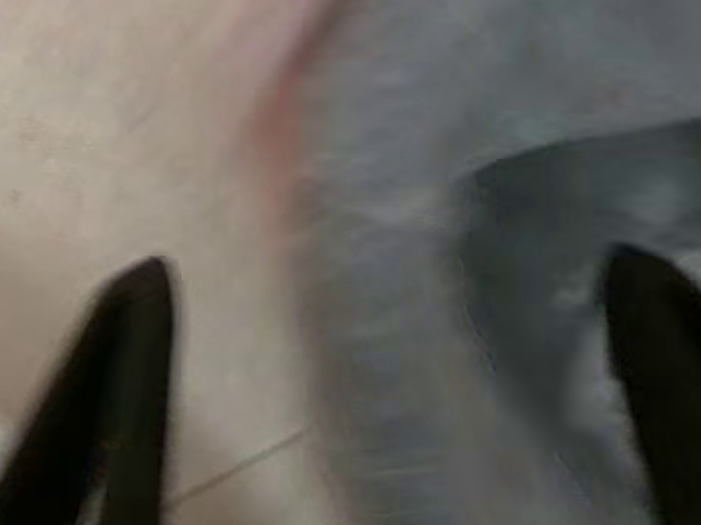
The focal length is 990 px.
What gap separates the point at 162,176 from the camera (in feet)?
1.34

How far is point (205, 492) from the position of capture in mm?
411

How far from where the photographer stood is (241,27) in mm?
406

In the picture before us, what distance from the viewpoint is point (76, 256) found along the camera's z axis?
1.340 ft

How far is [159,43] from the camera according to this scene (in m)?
0.40

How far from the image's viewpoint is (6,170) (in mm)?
401

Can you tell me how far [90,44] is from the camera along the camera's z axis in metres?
0.40
